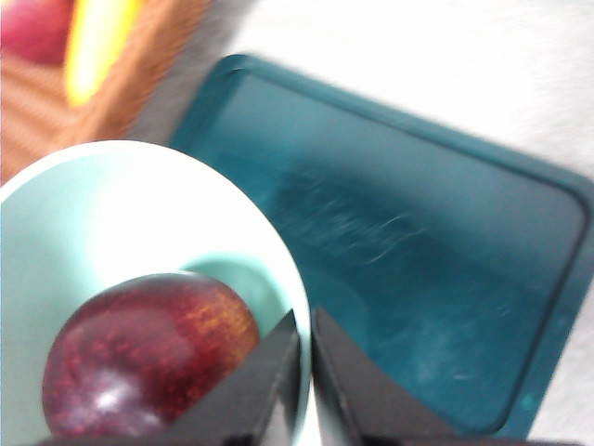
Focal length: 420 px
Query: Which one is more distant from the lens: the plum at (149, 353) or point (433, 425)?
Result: the plum at (149, 353)
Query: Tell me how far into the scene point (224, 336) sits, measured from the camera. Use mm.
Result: about 126 mm
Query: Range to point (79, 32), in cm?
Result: about 25.4 cm
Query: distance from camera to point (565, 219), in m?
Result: about 0.232 m
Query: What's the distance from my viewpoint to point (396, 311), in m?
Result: about 0.239 m
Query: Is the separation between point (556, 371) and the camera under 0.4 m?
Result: yes
